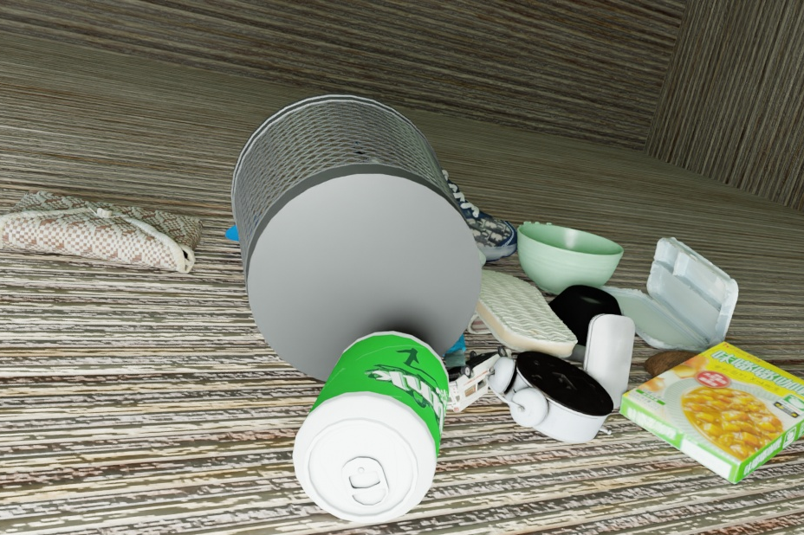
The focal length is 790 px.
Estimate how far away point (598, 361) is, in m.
0.783
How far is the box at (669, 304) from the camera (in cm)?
105.4
